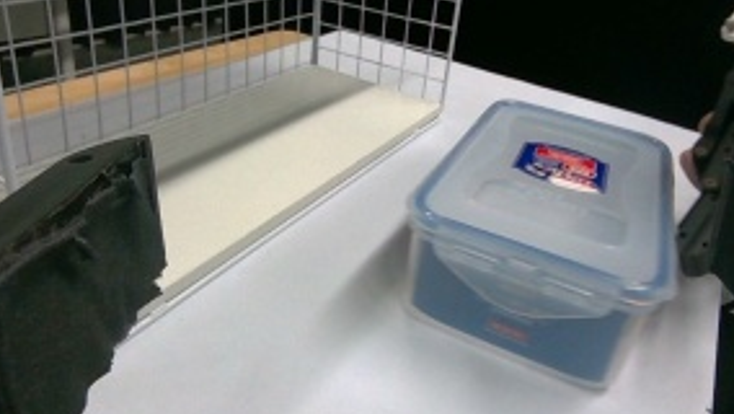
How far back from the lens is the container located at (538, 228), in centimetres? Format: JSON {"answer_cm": 27.0}
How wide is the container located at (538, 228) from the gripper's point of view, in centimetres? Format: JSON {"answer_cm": 12.5}
